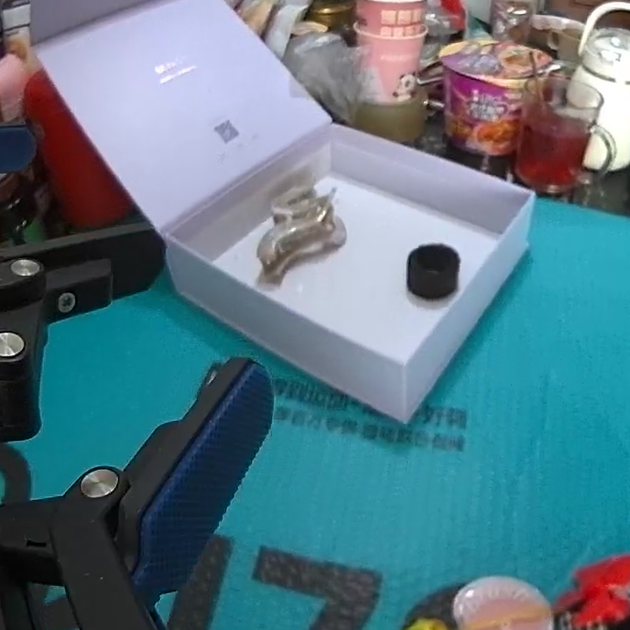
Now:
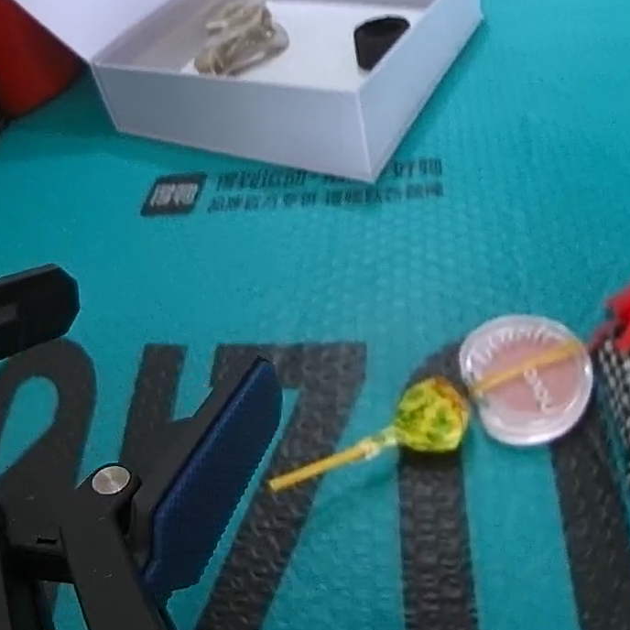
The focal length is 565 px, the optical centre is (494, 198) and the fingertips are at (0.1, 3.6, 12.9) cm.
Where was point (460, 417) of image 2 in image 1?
out of view
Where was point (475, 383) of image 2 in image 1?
[463, 624]
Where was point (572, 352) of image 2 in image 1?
[541, 613]
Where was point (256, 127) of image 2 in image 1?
[309, 347]
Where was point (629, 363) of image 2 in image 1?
out of view
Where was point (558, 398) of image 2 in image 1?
out of view
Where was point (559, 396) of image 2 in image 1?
out of view
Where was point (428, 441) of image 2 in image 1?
out of view
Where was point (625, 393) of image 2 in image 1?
out of view
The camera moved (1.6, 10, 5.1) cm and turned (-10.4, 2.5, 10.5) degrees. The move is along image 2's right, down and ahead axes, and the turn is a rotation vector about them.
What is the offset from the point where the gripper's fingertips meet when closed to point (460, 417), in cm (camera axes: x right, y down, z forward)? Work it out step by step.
Same point in image 1: out of view, so can't triangulate
Depth ≈ 18.9 cm
Right of the camera ≈ -1.2 cm
Down from the camera ≈ 7.7 cm
Offset = (right, down, depth) - fingertips = (-1.2, 7.7, 18.9) - (0.1, 3.6, 12.9) = (-1.3, 4.1, 6.0) cm
Would the fingertips close on that exact spot? no
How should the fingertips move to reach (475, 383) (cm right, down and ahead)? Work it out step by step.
Same point in image 1: (463, 624)
Lens distortion: too large to triangulate
Depth ≈ 20.9 cm
Right of the camera ≈ -0.7 cm
Down from the camera ≈ 7.1 cm
Offset = (right, down, depth) - fingertips = (-0.7, 7.1, 20.9) - (0.1, 3.6, 12.9) = (-0.8, 3.5, 8.0) cm
Would the fingertips close on that exact spot? no
